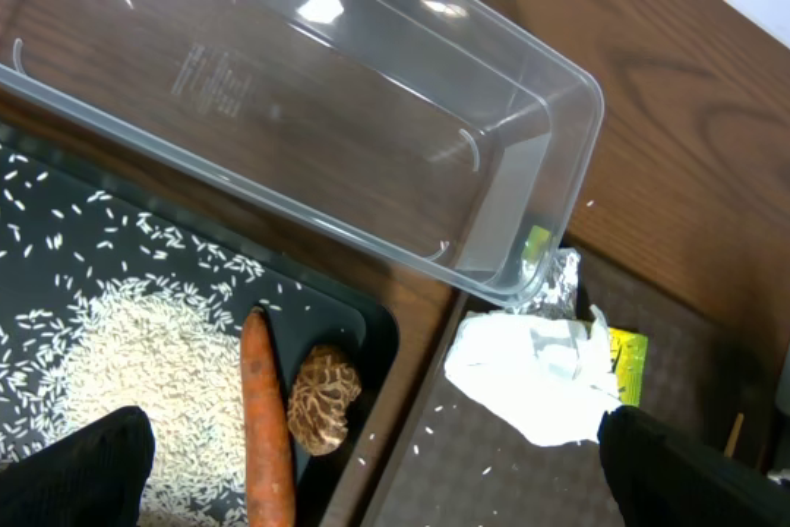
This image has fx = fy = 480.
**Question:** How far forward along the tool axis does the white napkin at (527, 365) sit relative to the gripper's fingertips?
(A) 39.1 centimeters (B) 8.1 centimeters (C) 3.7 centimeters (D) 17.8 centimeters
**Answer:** (D)

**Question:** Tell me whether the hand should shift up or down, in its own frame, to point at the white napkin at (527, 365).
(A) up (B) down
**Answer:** (B)

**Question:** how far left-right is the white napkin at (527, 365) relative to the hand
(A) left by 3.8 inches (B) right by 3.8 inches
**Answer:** (B)

